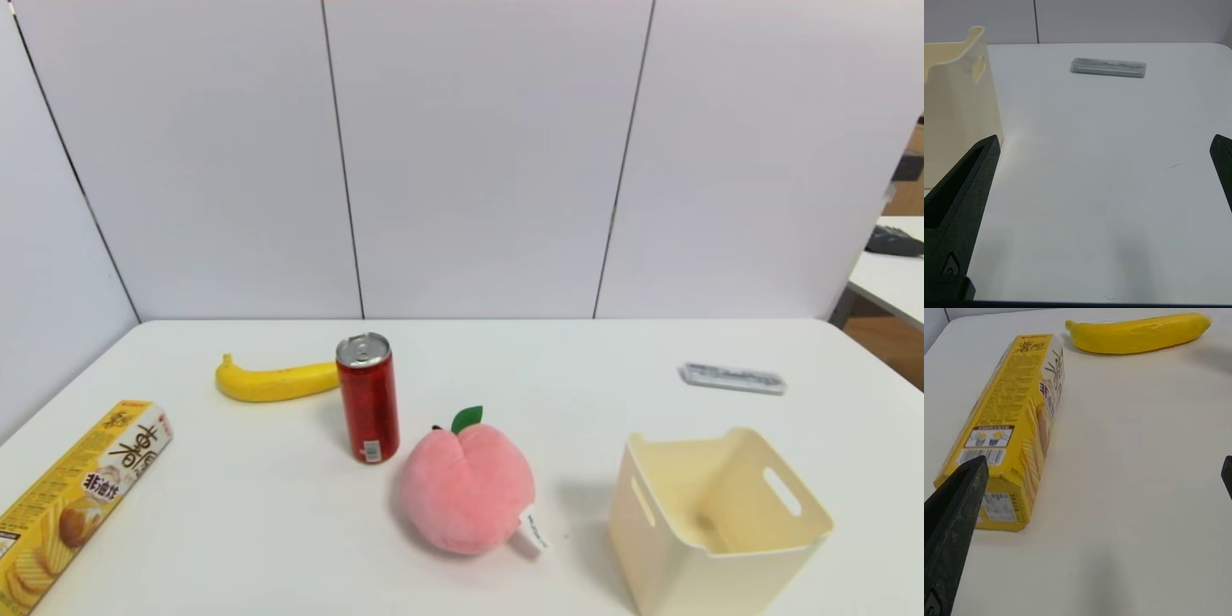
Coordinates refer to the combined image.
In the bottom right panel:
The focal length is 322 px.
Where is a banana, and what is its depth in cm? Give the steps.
Position in the image: (1139, 333)
Edge pixels: (1071, 338), (1205, 330)
Apparent size = √((1205 - 1071)² + (338 - 330)²) = 134 px
Real size ≈ 18.1 cm
Distance from the camera = focal length · real size / apparent size = 322 · 18.1 / 134 = 43.5 cm
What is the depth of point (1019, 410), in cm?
24.7
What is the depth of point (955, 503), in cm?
9.5
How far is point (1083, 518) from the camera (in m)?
0.249
